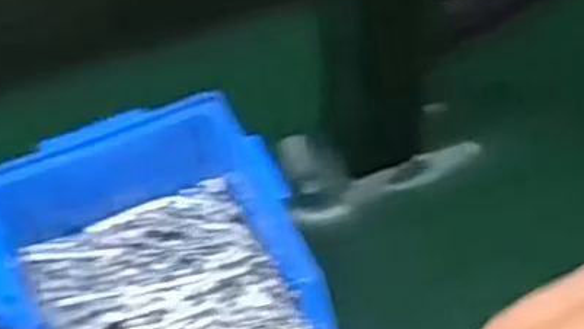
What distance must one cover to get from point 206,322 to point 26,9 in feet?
2.503

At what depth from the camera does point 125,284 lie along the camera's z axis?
17.86 inches

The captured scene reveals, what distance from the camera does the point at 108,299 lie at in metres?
0.447

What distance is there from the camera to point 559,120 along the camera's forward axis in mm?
671

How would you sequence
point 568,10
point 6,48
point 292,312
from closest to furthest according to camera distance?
point 292,312 → point 568,10 → point 6,48

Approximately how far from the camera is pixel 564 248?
0.668m

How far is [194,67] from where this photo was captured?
3.841ft

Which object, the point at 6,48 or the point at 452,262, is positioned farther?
the point at 6,48

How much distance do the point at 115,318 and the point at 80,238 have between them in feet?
0.205

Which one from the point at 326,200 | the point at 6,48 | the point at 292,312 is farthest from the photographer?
the point at 6,48

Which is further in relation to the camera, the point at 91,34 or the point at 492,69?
the point at 91,34

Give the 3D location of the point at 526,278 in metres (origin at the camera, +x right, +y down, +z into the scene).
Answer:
(0.174, 0.085, 0.682)

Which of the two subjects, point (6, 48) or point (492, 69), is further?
point (6, 48)

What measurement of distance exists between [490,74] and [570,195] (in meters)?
0.108

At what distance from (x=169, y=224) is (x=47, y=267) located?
0.203ft

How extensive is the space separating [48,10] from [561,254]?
27.33 inches

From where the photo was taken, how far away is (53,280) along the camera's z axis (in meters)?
0.468

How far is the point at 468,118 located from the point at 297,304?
319 mm

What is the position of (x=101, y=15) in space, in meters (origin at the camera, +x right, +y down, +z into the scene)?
(-0.220, -0.173, 1.134)

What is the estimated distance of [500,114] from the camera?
69.1 centimetres

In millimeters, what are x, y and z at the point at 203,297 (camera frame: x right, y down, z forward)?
(-41, 63, 446)

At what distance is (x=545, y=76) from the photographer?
2.212 ft

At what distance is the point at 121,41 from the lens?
1.153 meters
